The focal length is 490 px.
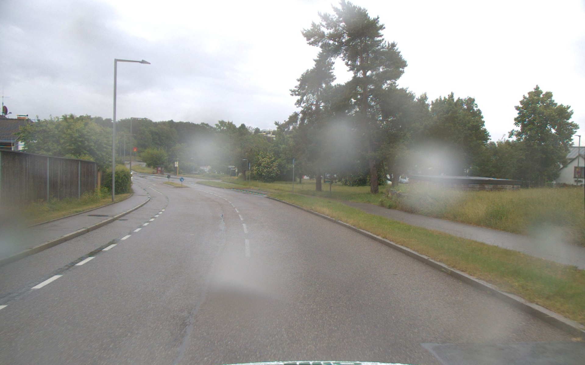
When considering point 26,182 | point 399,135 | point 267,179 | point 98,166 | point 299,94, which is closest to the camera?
point 26,182

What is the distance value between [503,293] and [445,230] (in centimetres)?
796

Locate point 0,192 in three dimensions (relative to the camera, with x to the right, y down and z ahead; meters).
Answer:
(-10.32, 0.41, 17.11)

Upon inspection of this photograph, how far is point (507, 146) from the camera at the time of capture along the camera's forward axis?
1706 inches

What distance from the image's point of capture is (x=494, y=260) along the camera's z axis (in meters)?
8.35

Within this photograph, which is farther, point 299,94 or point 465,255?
point 299,94

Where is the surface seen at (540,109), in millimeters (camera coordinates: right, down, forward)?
(22394, -6150, 45308)

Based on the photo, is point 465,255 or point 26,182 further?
point 26,182

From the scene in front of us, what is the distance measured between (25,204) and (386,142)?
27.3 metres

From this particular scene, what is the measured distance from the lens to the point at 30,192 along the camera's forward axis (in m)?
19.8

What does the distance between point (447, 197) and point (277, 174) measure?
57.8 meters

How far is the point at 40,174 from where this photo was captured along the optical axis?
21064mm

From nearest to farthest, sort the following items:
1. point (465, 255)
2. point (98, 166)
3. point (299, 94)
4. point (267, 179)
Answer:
1. point (465, 255)
2. point (98, 166)
3. point (299, 94)
4. point (267, 179)

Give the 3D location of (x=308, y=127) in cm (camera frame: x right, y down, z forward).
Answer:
(116, -499, 4915)

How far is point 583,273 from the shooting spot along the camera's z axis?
323 inches

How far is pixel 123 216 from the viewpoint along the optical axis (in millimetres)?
21321

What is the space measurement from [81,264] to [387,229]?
7608 mm

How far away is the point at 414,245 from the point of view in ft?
35.2

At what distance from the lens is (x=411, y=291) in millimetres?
6932

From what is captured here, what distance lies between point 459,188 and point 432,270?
1812 cm

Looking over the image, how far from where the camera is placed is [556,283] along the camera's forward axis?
658cm

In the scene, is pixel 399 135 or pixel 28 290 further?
pixel 399 135

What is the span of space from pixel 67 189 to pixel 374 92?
2152 cm
